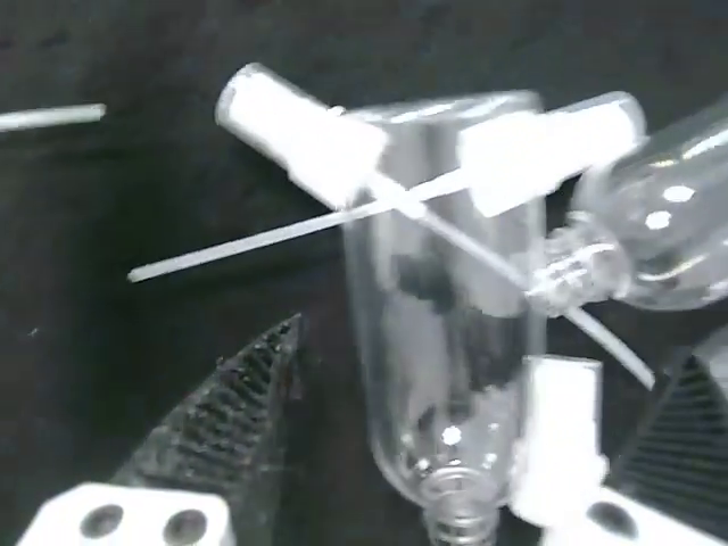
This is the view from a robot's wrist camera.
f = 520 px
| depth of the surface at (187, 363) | 0.151 m |
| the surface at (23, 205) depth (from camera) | 0.152 m |
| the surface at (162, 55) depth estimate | 0.149 m |
